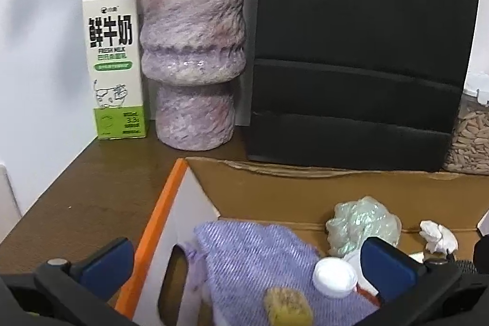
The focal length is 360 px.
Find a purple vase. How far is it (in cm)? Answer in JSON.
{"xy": [193, 25], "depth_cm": 37.5}
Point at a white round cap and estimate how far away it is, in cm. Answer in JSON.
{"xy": [334, 278], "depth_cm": 21.6}
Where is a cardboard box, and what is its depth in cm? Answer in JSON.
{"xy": [204, 189], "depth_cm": 32.4}
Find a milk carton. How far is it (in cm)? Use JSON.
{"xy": [111, 25], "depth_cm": 41.5}
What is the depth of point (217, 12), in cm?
37.8
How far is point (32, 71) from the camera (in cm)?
57.1
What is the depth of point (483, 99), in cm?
37.0
